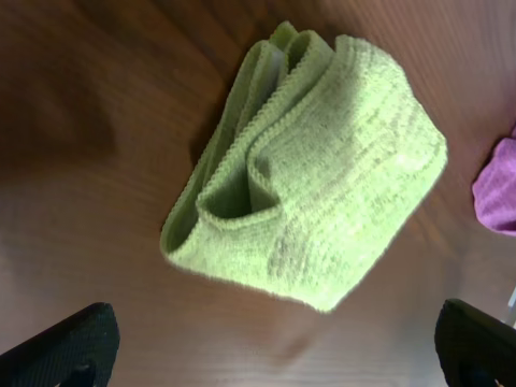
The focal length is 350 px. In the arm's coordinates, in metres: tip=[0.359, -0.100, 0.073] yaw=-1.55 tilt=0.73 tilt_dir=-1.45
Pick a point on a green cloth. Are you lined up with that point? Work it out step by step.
Green cloth: pixel (318, 170)
Where the gripper would land if it went straight down: (141, 216)
Error right in the image ≈ 0.065 m
Error up in the image ≈ 0.018 m
Image right, in the arm's axes = (cos(yaw), sin(yaw)) = (cos(-1.55), sin(-1.55)) = (0.021, -1.000)
Image up, in the arm's axes = (-sin(yaw), cos(yaw)) = (1.000, 0.021)
Move = error right × image right + error up × image up = 0.065 × (0.021, -1.000) + 0.018 × (1.000, 0.021) = (0.019, -0.065) m
Goal = tip + move = (0.359, -0.100) + (0.019, -0.065) = (0.378, -0.165) m
Length of the move = √(0.019² + (-0.065)²) = 0.068 m
Lined up (within 0.02 m)? 0.068 ≥ 0.02, so no
